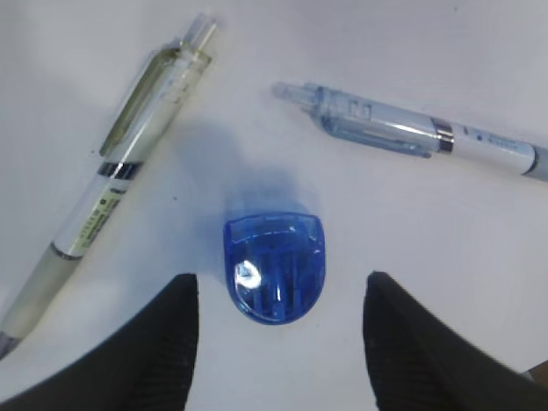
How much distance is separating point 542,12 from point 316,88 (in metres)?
0.084

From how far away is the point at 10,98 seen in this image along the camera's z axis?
14.2cm

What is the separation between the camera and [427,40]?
0.150 meters

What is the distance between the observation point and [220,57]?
0.473 feet

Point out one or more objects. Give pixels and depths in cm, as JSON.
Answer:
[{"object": "blue sharpener", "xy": [273, 267], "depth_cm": 15.4}, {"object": "pen", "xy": [107, 189], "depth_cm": 14.5}]

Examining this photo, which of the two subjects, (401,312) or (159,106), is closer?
(401,312)

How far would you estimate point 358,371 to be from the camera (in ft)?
0.627

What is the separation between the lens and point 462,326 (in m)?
0.190

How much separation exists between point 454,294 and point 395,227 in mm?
42

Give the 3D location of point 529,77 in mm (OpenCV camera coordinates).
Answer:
(93, -47, 158)

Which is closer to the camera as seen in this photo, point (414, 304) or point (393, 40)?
point (414, 304)

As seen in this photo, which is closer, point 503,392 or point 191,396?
point 503,392

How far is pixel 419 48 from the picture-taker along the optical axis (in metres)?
0.151

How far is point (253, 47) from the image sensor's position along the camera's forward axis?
0.145m

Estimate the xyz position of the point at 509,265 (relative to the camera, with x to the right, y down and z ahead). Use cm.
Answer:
(9.8, 2.5, 18.3)

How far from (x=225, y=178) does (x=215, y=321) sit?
0.060 meters

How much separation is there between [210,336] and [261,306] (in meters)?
0.034

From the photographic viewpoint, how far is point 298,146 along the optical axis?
15.7 centimetres
